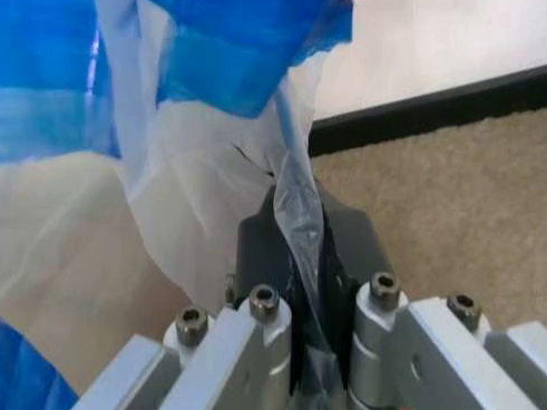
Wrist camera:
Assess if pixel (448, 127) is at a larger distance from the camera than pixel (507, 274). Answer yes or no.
yes

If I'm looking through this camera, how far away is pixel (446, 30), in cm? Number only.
41.4

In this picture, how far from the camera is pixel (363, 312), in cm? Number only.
8.8

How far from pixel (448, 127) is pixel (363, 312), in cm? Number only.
47.2

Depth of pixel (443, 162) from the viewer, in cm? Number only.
48.4

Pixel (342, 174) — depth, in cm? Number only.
52.3

